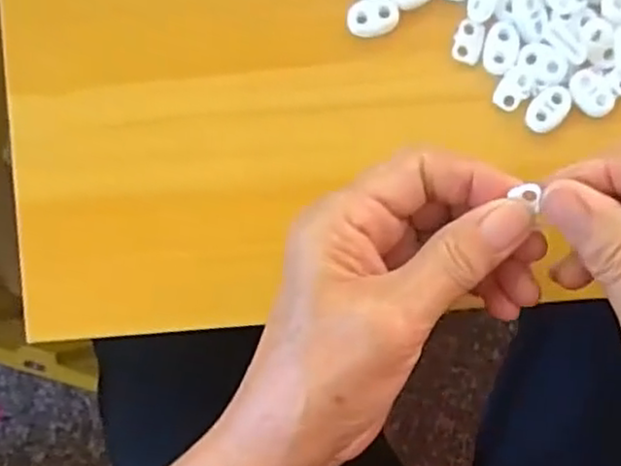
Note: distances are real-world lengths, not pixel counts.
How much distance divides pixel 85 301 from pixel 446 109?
7.41 inches

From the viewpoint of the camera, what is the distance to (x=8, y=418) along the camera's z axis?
0.88 meters

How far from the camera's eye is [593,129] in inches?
11.68

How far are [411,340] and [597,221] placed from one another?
0.07 m

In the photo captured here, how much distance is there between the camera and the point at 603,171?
218mm

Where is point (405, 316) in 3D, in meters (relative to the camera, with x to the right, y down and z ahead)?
(0.032, 0.028, 0.222)

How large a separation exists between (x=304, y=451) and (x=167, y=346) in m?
0.22

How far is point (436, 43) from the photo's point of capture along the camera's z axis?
31.5cm

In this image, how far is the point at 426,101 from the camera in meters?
0.32

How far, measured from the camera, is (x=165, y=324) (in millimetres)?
344

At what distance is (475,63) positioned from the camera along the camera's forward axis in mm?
310

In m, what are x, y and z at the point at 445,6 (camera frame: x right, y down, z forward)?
(0.063, -0.100, 0.315)

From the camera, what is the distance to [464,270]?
0.760ft

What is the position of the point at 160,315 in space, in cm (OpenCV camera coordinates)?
(-6.8, 4.1, 34.2)

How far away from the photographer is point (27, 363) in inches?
25.42

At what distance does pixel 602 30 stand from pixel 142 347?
316mm
